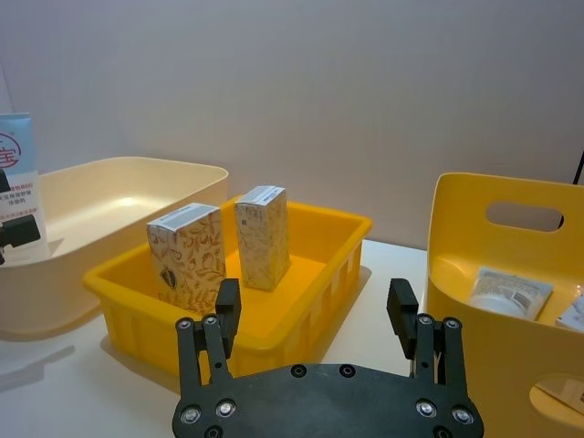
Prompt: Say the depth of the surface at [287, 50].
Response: 47.3 centimeters

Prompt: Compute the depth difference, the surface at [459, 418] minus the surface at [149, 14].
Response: -42.9 centimeters

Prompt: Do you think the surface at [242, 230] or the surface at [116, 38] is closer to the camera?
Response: the surface at [242, 230]

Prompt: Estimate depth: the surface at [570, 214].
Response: 40.1 centimeters

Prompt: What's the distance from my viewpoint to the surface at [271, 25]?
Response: 46.9 centimeters

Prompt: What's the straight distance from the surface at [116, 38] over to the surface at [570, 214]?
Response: 68.3 centimeters

